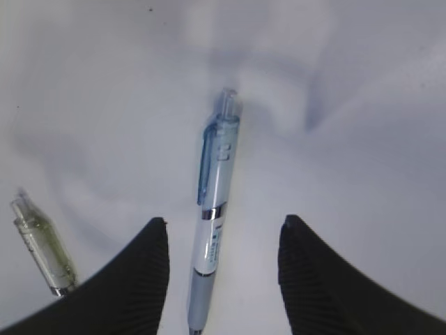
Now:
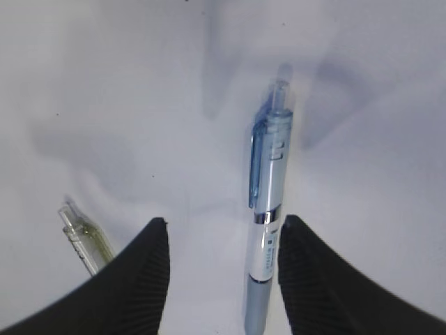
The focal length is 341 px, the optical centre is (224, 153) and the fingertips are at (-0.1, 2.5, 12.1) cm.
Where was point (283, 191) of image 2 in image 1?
[229, 190]
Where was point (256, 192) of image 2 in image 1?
[204, 190]
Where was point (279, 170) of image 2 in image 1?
[226, 170]
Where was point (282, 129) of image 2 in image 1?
[230, 133]
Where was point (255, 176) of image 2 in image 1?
[204, 176]
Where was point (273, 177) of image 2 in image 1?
[220, 176]
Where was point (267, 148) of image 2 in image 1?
[216, 149]
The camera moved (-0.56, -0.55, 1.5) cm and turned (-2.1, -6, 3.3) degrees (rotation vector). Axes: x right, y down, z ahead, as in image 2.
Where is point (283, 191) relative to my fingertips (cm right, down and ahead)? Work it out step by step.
Match in image 1: (229, 190)
Lens distortion: small
Without the rotation = (229, 190) rotated by (2.1, 6, -3.3) degrees = (267, 176)
Shift in x = 267 - 283 = -16 px
Pixels from centre = 267 - 224 = 43 px
Depth = (focal length * move right - pixels from centre * move ahead) / shift = (341 * (-0.56) - 43 * 1.5) / (-16) = (-190.96 - 64.5) / (-16) = -255.46 / (-16) = 16.0 cm
Right of the camera = (x - centre x) * depth / focal length = (283 - 224) * 16.0 / 341 = 2.8 cm
Down from the camera = (y - centre y) * depth / focal length = (191 - 153) * 16.0 / 341 = 1.8 cm
From the fingertips = (right, down, depth) - fingertips = (2.8, 1.8, 16.0) - (-0.1, 2.5, 12.1) = (2.9, -0.7, 3.9) cm
Is that point where the fingertips would close? no
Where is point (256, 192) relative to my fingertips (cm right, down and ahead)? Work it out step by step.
Match in image 1: (204, 190)
Lens distortion: small
Without the rotation = (204, 190) rotated by (2.1, 6, -3.3) degrees = (242, 177)
Shift in y = 177 - 192 = -15 px
Pixels from centre = 177 - 153 = 24 px
Depth = (focal length * move down - pixels from centre * move ahead) / shift = (341 * (-0.55) - 24 * 1.5) / (-15) = (-187.55 - 36) / (-15) = -223.55 / (-15) = 14.9 cm
Right of the camera = (x - centre x) * depth / focal length = (256 - 224) * 14.9 / 341 = 1.4 cm
Down from the camera = (y - centre y) * depth / focal length = (192 - 153) * 14.9 / 341 = 1.7 cm
From the fingertips = (right, down, depth) - fingertips = (1.4, 1.7, 14.9) - (-0.1, 2.5, 12.1) = (1.5, -0.8, 2.8) cm
Is that point where the fingertips would close? no
